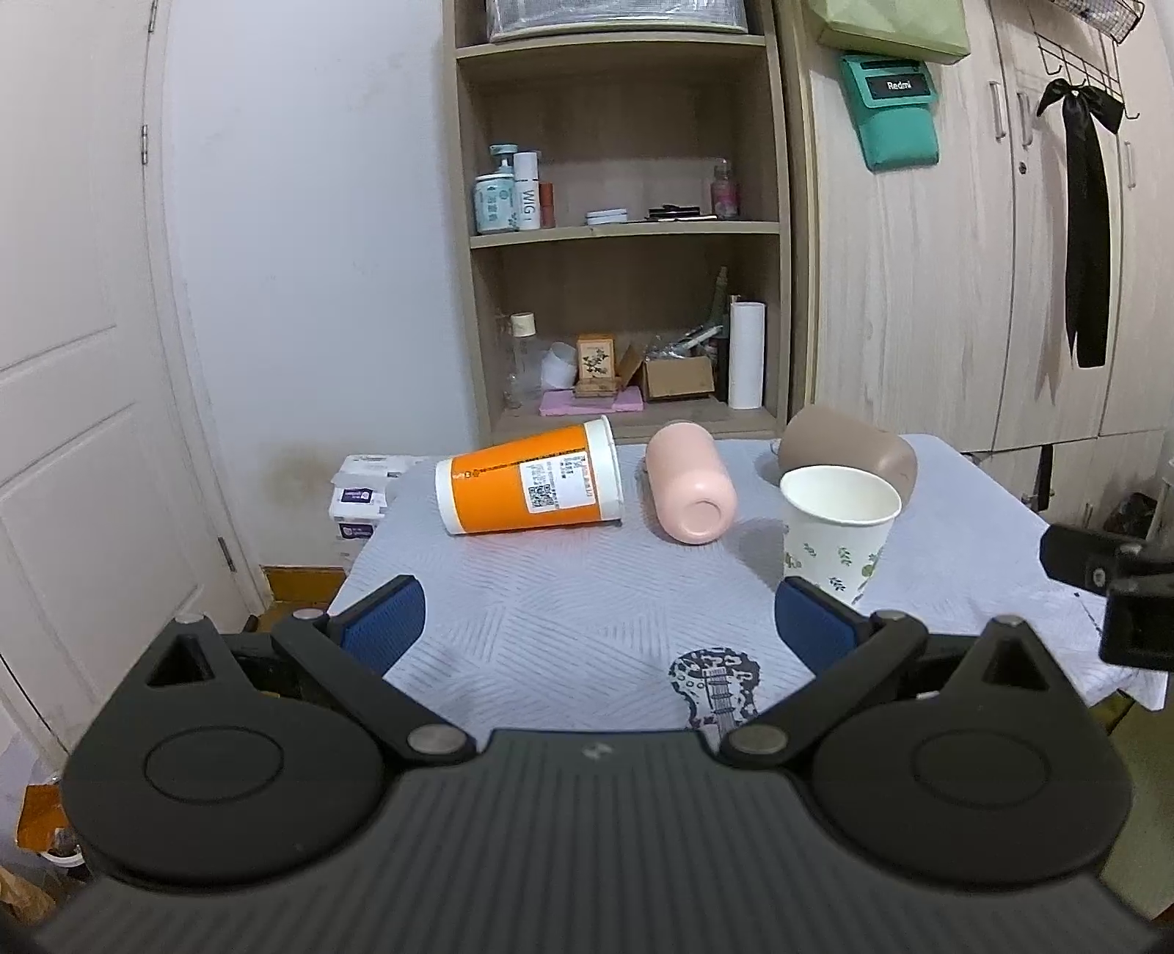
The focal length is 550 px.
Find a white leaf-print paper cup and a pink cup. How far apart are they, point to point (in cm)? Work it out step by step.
White leaf-print paper cup: at (817, 531), depth ≈ 28.5 cm
Pink cup: at (695, 498), depth ≈ 38.1 cm
Difference across the image ≈ 5.4 cm
Depth difference = 38.1 - 28.5 = 9.6 cm
Straight-line distance = √(difference across the image² + depth difference²) = √(5.4² + 9.6²) = 11.0 cm
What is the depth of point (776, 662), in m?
0.283
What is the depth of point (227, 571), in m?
1.220
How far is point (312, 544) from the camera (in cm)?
133.9
